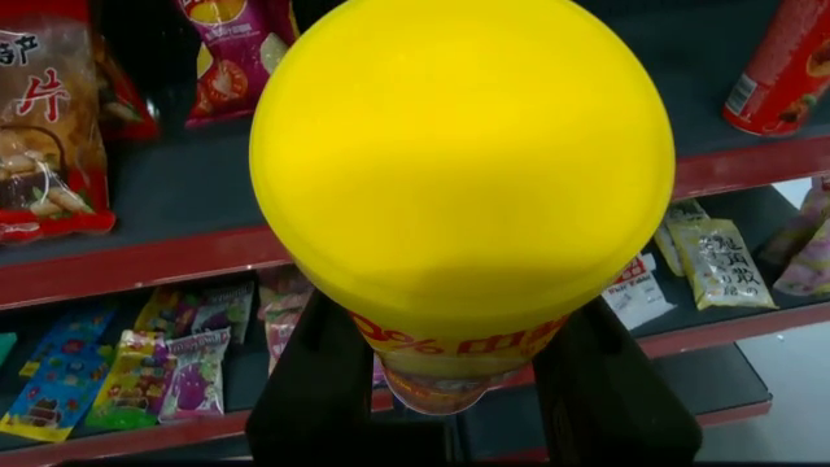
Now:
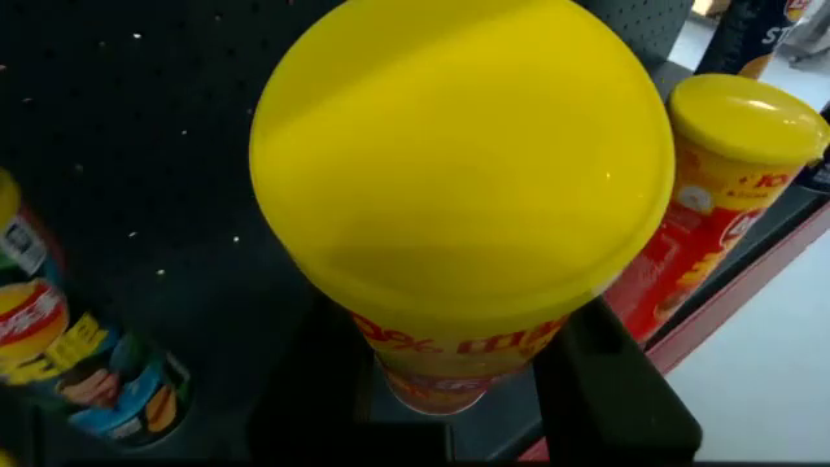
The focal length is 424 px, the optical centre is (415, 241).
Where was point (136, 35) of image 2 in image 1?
out of view
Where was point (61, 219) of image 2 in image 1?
out of view
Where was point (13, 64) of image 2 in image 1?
out of view
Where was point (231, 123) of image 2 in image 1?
out of view
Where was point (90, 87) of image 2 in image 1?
out of view
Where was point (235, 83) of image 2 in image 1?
out of view
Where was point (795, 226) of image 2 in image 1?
out of view
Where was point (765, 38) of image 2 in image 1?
out of view
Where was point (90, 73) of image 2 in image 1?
out of view
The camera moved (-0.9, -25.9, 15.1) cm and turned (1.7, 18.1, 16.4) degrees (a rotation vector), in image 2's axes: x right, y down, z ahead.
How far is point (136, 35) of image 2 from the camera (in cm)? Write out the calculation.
Same point in image 1: out of view, so can't triangulate
Depth by eye ≈ 27.4 cm
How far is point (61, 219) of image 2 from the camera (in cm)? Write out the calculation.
Same point in image 1: out of view, so can't triangulate
Depth by eye ≈ 31.3 cm
